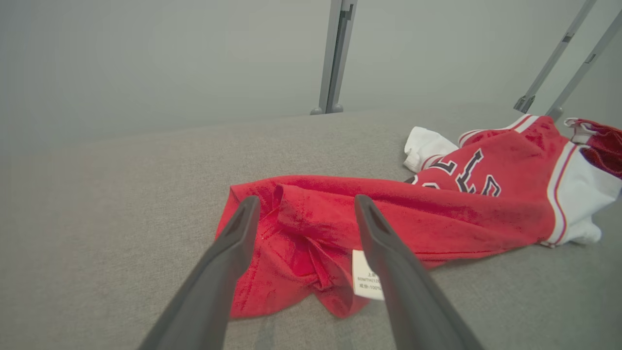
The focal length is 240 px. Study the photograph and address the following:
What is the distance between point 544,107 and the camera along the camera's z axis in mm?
1018

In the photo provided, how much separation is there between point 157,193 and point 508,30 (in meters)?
1.118

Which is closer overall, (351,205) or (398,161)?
(351,205)

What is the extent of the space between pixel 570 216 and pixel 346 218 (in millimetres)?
259

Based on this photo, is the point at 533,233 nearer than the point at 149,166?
Yes

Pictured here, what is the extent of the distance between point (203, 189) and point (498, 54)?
108.4 centimetres

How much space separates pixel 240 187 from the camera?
0.204 meters

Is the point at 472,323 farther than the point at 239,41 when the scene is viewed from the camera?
No

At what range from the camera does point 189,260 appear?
19.5 cm

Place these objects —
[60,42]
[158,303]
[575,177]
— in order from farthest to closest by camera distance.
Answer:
[60,42]
[575,177]
[158,303]

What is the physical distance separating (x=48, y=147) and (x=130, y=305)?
61.0cm

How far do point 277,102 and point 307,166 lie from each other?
1.422ft

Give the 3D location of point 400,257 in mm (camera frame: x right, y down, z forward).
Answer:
(27, 22, 71)

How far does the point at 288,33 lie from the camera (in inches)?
21.96

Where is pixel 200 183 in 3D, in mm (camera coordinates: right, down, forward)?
(-121, -2, 262)

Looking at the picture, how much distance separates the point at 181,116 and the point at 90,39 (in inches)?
8.48

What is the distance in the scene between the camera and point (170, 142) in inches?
12.92

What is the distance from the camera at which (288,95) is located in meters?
0.660

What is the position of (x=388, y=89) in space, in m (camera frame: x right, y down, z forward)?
(0.256, -0.317, 0.778)

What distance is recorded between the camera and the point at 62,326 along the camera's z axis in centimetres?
15.3

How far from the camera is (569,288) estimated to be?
21.1cm

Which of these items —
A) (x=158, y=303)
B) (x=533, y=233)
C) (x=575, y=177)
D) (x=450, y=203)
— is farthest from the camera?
(x=575, y=177)

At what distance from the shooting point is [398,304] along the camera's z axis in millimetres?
64
